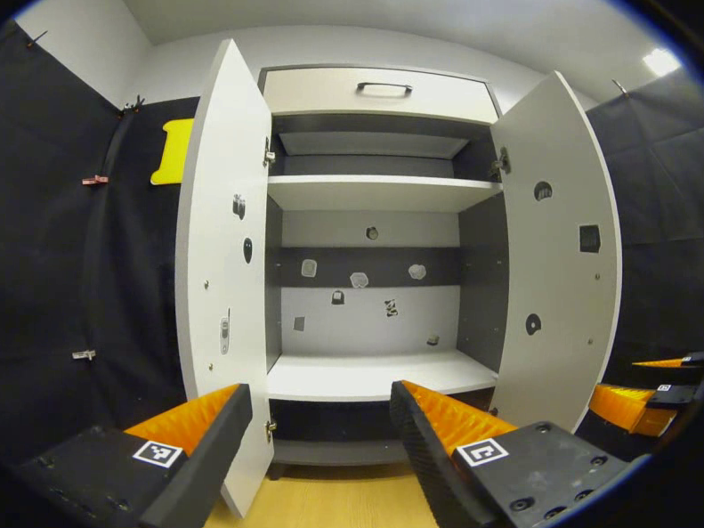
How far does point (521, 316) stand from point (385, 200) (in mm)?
415

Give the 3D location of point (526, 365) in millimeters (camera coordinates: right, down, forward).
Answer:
(315, 203, 409)

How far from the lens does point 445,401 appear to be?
4.43 inches

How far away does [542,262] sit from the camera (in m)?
0.395

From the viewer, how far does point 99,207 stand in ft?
2.249

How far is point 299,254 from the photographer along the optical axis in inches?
30.73

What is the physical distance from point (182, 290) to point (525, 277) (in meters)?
0.516

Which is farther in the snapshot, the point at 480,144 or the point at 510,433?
the point at 480,144

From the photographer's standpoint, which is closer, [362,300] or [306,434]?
[306,434]

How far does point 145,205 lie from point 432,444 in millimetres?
1046

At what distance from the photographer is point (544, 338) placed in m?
0.373

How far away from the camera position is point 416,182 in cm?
51.6

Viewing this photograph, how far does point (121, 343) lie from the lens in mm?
727

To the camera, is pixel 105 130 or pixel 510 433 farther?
pixel 105 130

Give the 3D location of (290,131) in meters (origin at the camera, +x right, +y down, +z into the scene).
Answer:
(-0.133, -0.346, 0.578)

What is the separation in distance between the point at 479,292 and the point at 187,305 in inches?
25.30

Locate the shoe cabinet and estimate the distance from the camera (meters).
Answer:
(372, 93), 0.490 meters

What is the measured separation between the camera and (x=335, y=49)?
0.990 m
